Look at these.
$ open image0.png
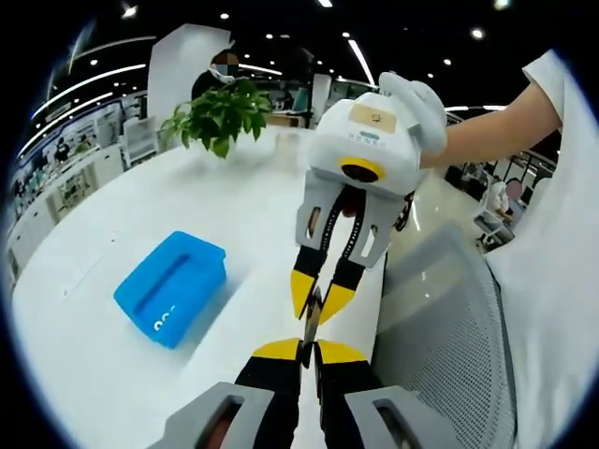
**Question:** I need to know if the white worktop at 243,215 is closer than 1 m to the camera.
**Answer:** Yes

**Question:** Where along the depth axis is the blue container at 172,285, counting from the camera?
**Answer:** Seen from the camera, the blue container at 172,285 lies at a depth of 0.262 m.

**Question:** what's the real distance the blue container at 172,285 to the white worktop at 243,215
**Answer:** The blue container at 172,285 and the white worktop at 243,215 sit about 0.228 m from each other.

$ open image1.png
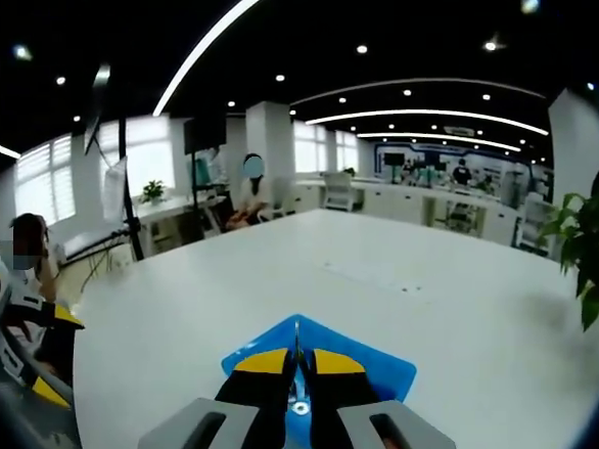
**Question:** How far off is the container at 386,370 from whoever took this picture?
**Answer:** From the viewpoint of this photo, the container at 386,370 is 0.176 m away.

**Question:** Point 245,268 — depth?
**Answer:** The camera sees point 245,268 at a depth of 0.521 m.

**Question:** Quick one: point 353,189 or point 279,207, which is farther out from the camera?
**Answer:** Of point 279,207 and point 353,189, the one with the larger depth is point 353,189.

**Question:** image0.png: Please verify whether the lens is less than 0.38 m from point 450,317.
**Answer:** Yes

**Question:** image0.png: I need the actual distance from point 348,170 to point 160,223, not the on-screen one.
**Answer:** From point 348,170 to point 160,223 it is 0.469 m.

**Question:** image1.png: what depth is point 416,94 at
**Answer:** The camera is separated from point 416,94 by 3.332 m.

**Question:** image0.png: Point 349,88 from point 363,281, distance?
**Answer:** A straight line from point 349,88 to point 363,281 would be 5.990 m long.

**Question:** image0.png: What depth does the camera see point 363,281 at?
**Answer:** From the lens, point 363,281 is about 0.332 m away.

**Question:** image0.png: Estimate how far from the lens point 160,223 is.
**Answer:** The camera sees point 160,223 at a depth of 0.373 m.

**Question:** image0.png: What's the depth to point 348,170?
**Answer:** From where the picture was taken, point 348,170 is about 0.100 m away.

